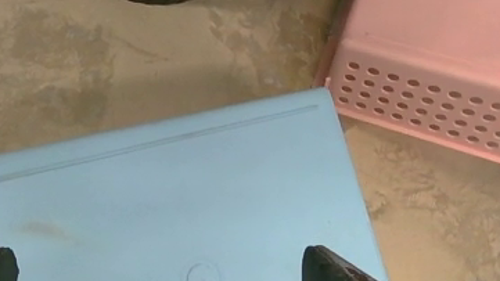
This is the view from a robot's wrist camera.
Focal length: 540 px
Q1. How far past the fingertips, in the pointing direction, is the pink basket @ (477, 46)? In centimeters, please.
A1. ~24.6 centimeters

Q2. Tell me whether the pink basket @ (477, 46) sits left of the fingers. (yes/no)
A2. no

